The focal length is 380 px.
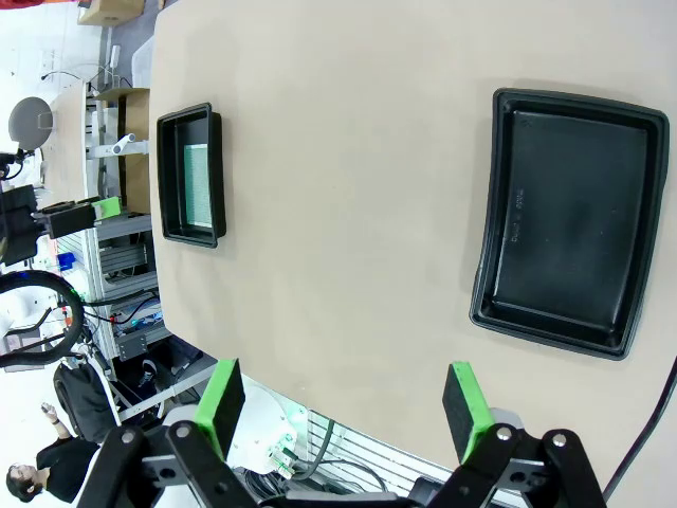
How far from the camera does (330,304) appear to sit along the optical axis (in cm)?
42.4

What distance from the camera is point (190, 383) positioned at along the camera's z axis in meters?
1.888

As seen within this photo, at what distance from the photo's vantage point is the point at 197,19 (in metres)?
0.455

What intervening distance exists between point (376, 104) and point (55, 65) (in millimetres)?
3153

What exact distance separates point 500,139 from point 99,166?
2250 millimetres

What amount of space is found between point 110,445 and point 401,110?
33.2 centimetres

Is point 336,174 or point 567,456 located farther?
point 336,174

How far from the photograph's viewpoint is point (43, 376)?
6.845 feet

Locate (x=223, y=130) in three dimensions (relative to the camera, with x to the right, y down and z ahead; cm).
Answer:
(-15.2, -17.6, 46.5)

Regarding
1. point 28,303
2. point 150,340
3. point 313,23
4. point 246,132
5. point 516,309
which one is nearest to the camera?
point 516,309

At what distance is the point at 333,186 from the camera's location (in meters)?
0.388

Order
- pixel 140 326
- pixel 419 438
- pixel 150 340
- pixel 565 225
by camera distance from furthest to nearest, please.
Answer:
pixel 140 326 > pixel 150 340 > pixel 419 438 > pixel 565 225

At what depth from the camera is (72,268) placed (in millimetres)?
1433

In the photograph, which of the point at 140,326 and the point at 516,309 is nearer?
the point at 516,309

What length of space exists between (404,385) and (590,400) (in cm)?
19.7

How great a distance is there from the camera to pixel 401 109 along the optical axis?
325 mm

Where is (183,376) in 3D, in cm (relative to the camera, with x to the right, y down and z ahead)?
(-98.6, 71.6, 219.9)

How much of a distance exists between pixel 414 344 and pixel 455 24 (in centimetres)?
30.8

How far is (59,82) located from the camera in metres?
2.135

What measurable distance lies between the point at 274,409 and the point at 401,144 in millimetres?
593

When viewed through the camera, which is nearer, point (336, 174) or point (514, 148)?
point (514, 148)

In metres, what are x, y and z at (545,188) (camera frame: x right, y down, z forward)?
(0.165, -0.060, 0.267)

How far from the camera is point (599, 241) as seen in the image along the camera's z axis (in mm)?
250
